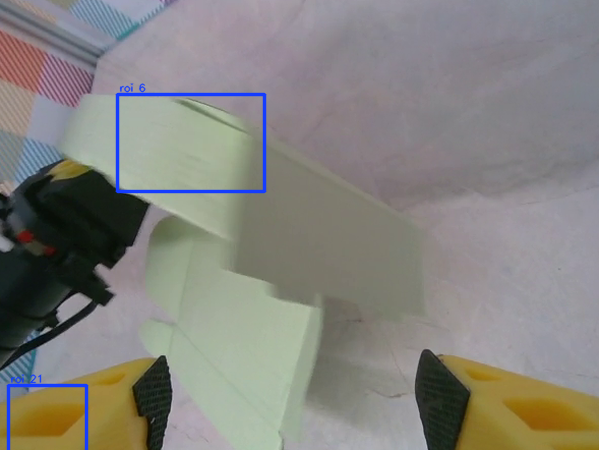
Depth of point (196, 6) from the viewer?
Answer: I'd say 54.2 centimeters.
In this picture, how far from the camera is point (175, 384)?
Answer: It's about 40.2 centimeters away.
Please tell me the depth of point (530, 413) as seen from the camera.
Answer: 7.2 centimeters or so.
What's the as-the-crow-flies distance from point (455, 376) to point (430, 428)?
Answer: Roughly 1.8 centimeters.
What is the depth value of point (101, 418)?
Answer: Point (101, 418) sits about 6.2 centimeters away.
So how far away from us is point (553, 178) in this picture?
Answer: Somewhere near 22.5 centimeters.
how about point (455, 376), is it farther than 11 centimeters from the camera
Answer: No
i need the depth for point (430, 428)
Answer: Roughly 8.6 centimeters.
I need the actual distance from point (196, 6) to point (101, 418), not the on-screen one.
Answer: approx 59.2 centimeters
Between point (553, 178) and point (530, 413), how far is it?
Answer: Estimated: 19.3 centimeters.
